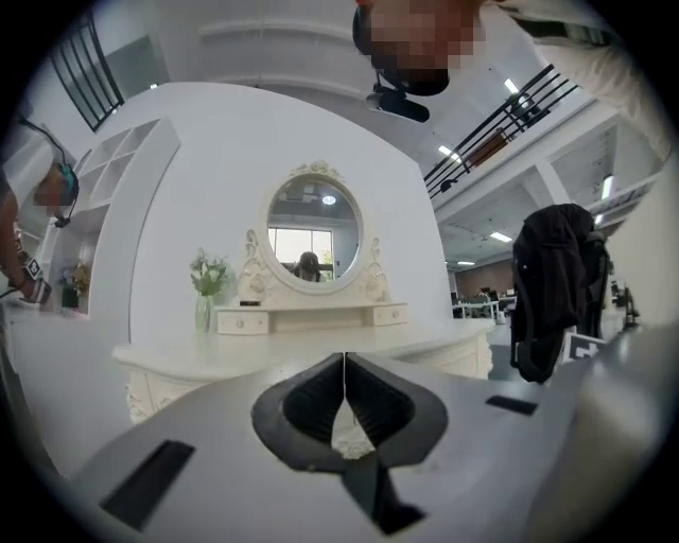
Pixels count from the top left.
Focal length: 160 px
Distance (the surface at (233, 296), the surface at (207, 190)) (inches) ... 22.9
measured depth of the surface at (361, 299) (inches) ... 28.4
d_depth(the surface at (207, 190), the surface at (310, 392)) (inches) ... 21.9
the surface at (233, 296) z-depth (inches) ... 22.5
